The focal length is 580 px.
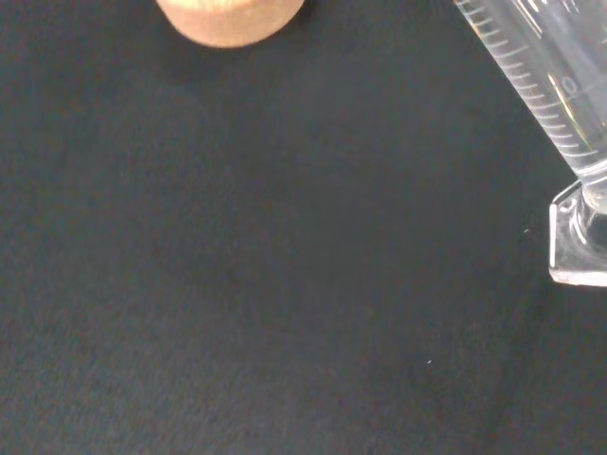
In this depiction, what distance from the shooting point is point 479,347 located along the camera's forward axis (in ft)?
0.758

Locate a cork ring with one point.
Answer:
[230,18]

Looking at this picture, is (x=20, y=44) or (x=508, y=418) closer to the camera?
(x=508, y=418)

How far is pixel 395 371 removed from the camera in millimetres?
234

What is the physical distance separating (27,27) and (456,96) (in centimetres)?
22.4

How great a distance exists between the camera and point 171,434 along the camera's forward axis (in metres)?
0.241

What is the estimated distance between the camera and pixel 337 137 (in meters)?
0.264

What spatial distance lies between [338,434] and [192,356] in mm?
69

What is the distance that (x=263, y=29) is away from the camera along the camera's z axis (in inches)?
10.95

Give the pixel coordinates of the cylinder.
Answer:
(545, 80)

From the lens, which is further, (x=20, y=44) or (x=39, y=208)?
(x=20, y=44)

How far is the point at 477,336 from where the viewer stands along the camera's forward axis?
9.14 inches

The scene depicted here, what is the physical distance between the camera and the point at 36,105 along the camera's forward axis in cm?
29.3

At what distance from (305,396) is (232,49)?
0.549 ft

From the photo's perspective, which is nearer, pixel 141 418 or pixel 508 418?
pixel 508 418

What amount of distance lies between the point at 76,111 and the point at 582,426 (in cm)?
26.3

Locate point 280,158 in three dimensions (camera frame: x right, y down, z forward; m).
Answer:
(-0.012, -0.032, 0.266)

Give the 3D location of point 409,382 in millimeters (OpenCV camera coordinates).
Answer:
(41, 62, 232)

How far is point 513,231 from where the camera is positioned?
0.241 m
